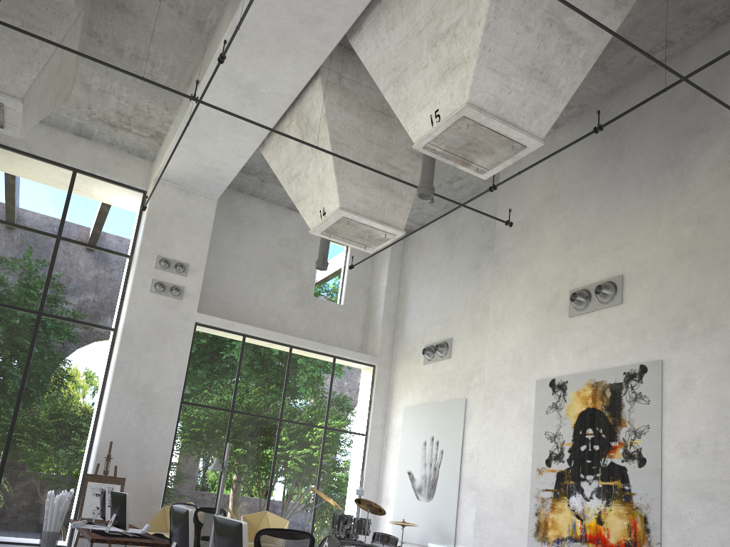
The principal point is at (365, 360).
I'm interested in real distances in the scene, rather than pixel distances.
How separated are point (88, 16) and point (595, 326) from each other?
9.35 meters

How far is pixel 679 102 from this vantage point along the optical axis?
9.16m

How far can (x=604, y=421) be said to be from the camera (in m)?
9.09

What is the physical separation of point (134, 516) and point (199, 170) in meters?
7.12

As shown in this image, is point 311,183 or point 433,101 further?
point 311,183

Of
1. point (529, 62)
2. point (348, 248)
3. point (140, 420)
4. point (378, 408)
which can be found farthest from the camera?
point (348, 248)

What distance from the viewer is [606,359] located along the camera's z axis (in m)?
9.32

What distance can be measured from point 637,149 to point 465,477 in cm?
655

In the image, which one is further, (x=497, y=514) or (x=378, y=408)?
(x=378, y=408)

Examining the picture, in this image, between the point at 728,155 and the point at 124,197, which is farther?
the point at 124,197

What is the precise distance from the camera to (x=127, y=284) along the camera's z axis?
1366 centimetres

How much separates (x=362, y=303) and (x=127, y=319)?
20.0 feet

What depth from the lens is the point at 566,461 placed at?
9.56 metres

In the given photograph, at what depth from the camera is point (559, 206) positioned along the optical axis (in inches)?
430

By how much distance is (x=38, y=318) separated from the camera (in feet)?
41.7

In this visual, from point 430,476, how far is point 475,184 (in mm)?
6400

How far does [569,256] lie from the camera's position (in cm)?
1046

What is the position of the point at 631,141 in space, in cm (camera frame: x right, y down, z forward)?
(418, -343, 980)

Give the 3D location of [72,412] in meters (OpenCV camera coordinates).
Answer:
(-11.57, 2.04, 24.75)

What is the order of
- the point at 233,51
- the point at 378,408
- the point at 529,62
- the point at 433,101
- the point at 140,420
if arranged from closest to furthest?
the point at 529,62
the point at 433,101
the point at 233,51
the point at 140,420
the point at 378,408

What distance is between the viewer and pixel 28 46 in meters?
7.88

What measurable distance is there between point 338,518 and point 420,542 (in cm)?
195

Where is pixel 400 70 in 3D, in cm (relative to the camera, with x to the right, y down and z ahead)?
(45, -373, 804)
